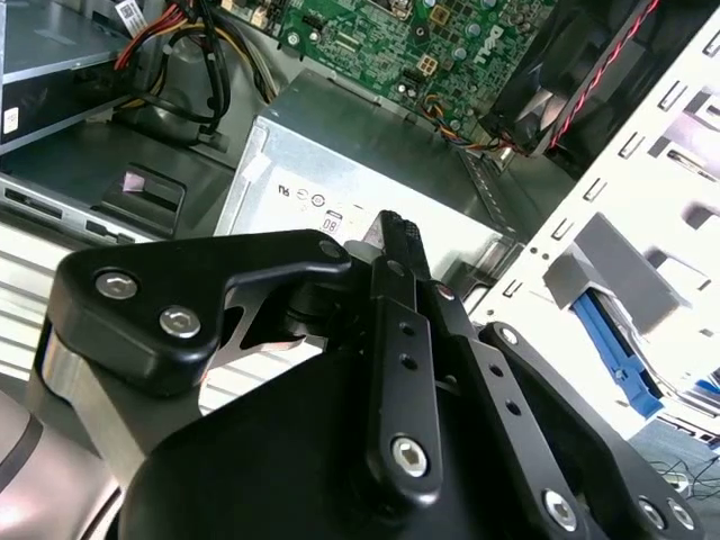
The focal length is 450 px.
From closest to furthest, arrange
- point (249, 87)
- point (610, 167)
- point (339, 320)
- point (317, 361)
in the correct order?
1. point (317, 361)
2. point (339, 320)
3. point (610, 167)
4. point (249, 87)

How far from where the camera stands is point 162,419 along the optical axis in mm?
67

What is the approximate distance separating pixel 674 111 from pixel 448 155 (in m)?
0.151

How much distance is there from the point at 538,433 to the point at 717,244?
419 mm

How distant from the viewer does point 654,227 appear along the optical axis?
38.0 cm

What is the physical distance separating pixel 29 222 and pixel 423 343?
0.221 meters

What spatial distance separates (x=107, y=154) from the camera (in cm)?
29.6

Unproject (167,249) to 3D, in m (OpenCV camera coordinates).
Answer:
(-0.037, -0.004, 0.087)

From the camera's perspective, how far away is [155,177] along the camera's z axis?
0.709ft

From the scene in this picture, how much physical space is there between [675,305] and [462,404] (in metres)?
0.240

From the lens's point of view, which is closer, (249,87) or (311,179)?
(311,179)

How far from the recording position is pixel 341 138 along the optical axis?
0.735 feet

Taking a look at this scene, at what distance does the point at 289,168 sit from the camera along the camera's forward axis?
208mm

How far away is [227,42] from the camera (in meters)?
0.308

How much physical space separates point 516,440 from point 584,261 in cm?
37.1

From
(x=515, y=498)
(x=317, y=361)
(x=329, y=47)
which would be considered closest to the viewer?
(x=515, y=498)

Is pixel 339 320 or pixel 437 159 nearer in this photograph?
pixel 339 320

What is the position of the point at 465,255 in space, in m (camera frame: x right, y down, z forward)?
(0.055, -0.006, 0.229)

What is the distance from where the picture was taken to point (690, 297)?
42.2 cm

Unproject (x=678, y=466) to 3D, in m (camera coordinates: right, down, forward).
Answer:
(1.323, 0.821, 1.818)

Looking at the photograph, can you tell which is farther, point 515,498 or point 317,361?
point 317,361

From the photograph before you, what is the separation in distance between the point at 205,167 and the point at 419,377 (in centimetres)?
31.7

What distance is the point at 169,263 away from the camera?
0.272 ft
